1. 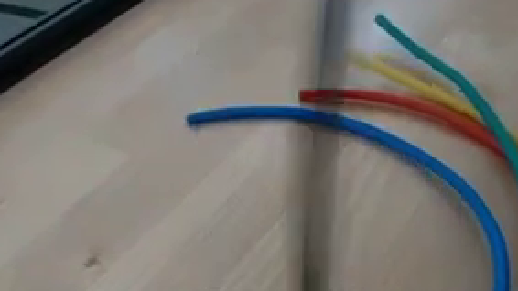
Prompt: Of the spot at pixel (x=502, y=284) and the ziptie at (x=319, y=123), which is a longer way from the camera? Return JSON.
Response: {"answer": "ziptie at (x=319, y=123)"}

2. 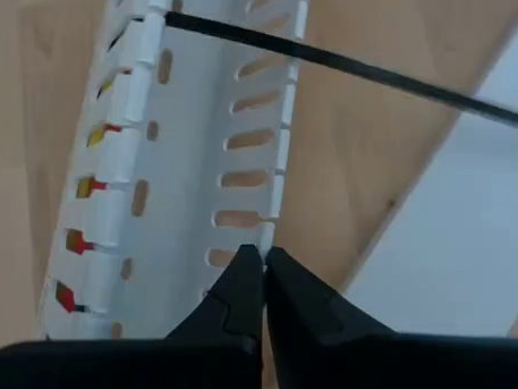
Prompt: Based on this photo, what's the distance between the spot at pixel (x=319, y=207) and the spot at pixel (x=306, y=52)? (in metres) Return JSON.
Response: {"answer_m": 0.059}

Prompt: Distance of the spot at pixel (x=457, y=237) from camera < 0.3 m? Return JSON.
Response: {"answer": true}

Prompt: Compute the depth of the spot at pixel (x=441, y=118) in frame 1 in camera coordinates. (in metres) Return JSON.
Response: {"answer_m": 0.258}

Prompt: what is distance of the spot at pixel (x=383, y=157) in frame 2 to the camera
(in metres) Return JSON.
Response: {"answer_m": 0.154}

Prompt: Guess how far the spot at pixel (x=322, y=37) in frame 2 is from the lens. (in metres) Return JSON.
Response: {"answer_m": 0.163}

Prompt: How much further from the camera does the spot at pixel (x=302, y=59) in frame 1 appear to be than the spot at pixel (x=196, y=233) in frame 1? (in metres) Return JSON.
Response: {"answer_m": 0.092}

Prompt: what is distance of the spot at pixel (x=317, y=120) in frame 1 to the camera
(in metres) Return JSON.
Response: {"answer_m": 0.273}

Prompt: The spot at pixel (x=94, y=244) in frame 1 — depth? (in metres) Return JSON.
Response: {"answer_m": 0.233}

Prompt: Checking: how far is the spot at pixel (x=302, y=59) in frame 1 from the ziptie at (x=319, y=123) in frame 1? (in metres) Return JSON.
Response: {"answer_m": 0.060}

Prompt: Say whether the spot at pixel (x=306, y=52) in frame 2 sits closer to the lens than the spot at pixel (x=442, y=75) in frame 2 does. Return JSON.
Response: {"answer": true}

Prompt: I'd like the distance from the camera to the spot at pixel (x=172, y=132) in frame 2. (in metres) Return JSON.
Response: {"answer_m": 0.153}

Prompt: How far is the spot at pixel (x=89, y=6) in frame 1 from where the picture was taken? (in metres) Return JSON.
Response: {"answer_m": 0.389}

